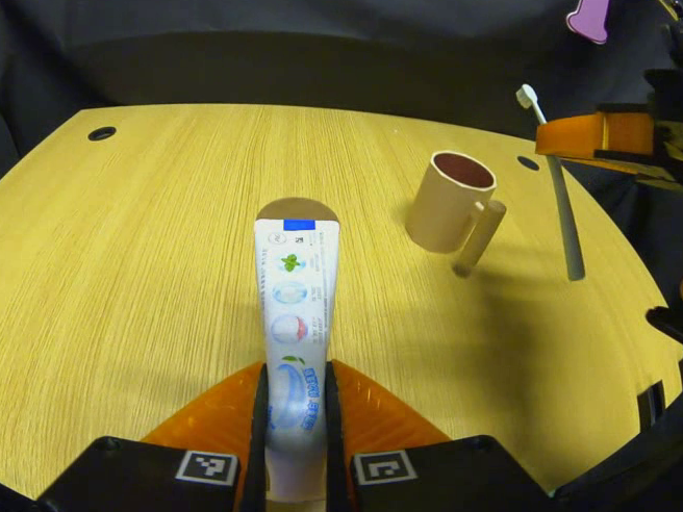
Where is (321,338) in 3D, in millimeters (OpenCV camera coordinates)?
(-8, 39, 134)

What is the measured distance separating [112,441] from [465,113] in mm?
759

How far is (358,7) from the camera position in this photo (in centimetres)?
41.2

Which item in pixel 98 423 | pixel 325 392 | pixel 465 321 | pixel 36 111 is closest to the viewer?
pixel 325 392

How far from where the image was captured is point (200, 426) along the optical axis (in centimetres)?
9.0

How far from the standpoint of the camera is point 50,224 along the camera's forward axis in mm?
273

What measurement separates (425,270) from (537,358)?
161mm

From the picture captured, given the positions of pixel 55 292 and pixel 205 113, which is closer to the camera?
pixel 55 292

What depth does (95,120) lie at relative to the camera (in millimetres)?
447

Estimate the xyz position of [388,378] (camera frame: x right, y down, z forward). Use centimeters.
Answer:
(3.9, 11.0, 24.7)

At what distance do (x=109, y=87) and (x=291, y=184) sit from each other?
448 millimetres

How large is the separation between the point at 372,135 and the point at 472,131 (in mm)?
273

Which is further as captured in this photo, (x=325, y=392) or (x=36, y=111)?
(x=36, y=111)

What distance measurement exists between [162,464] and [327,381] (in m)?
0.082

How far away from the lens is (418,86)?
0.554m

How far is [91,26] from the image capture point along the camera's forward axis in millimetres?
319

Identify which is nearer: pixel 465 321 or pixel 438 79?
pixel 465 321

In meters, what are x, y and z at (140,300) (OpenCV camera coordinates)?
(-0.172, 0.046, 0.248)

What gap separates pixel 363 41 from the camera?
0.465 m

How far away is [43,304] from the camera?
0.213 metres

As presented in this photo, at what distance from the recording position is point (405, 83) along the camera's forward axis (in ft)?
1.791

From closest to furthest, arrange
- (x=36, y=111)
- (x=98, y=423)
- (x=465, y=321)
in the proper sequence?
(x=98, y=423) → (x=465, y=321) → (x=36, y=111)

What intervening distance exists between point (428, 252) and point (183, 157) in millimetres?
347
